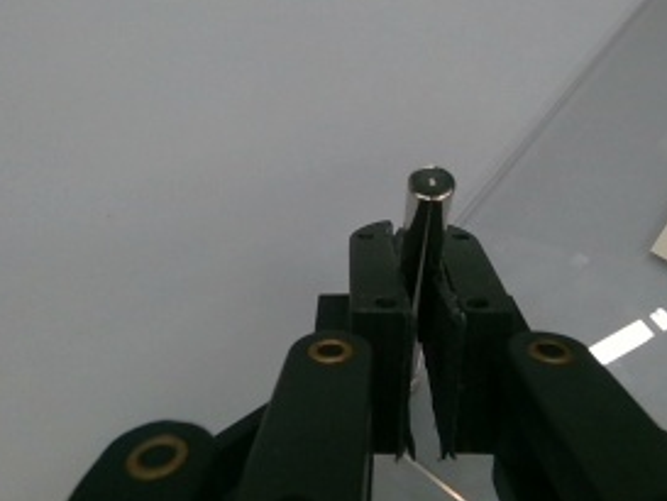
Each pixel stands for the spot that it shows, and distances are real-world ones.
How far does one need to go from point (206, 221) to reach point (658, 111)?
15.0cm

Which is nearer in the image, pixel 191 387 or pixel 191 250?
pixel 191 387

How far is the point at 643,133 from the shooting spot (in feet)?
0.540

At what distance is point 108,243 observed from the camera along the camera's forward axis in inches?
6.03

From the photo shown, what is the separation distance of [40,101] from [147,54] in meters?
0.042

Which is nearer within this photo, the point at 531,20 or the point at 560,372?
the point at 560,372

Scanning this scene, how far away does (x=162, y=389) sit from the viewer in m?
0.127

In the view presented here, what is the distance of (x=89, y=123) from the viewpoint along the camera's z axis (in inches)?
7.24

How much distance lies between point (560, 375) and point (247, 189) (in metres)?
0.115

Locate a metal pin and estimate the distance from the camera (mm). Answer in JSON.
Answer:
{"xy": [428, 206], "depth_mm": 84}

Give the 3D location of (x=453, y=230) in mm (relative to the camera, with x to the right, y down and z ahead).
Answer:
(24, -4, 105)

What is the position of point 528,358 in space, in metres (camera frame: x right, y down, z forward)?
(0.026, 0.014, 0.070)

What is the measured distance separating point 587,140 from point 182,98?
0.452 feet

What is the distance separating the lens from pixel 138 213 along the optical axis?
6.26 inches

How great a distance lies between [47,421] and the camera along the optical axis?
125mm

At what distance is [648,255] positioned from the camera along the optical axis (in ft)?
0.455

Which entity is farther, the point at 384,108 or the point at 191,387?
the point at 384,108

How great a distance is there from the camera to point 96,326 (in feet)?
0.454
